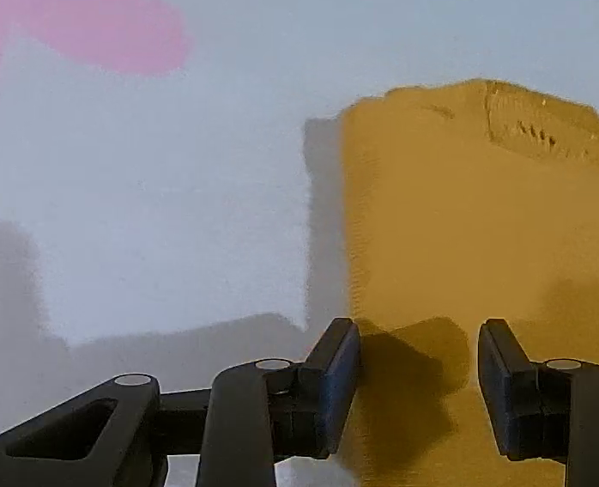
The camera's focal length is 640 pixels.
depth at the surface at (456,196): 17.6 cm
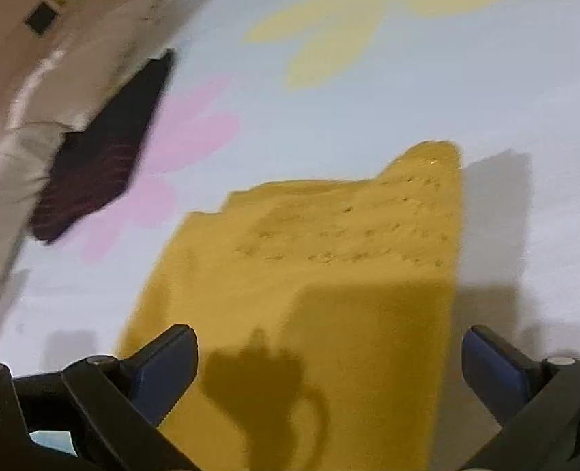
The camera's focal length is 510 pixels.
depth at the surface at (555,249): 20.7 cm
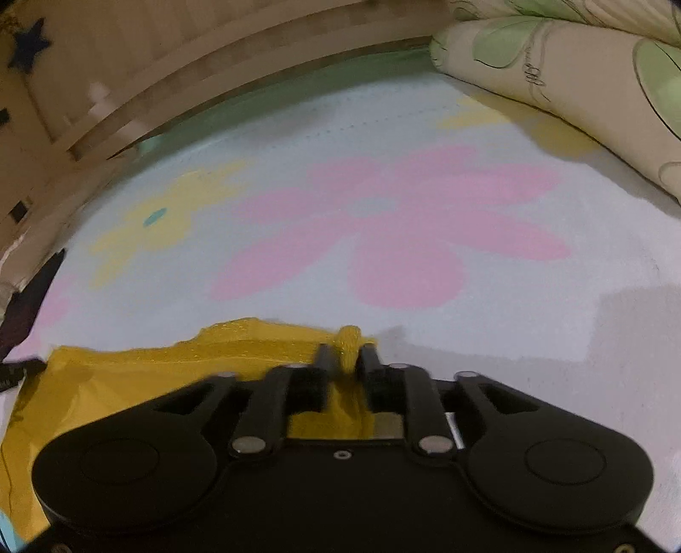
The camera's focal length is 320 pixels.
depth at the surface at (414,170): 28.1 cm
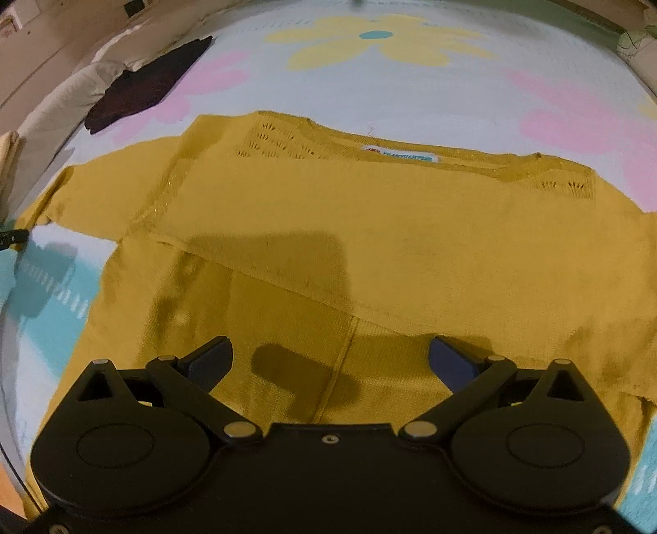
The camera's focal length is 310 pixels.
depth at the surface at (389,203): 17.6 cm
